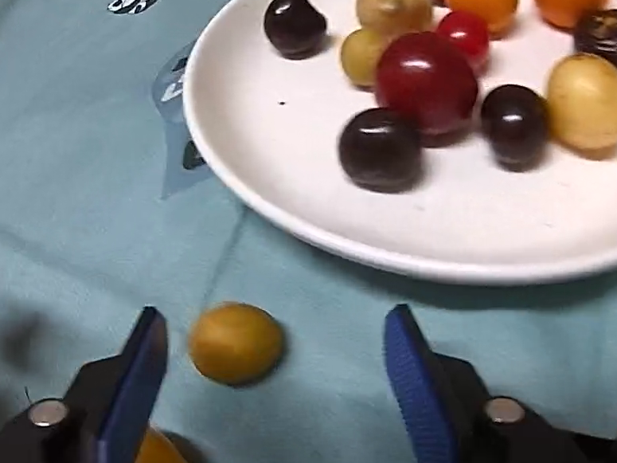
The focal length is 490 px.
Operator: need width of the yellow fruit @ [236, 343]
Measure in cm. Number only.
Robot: 3.0
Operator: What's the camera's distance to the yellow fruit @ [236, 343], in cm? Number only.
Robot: 14.3
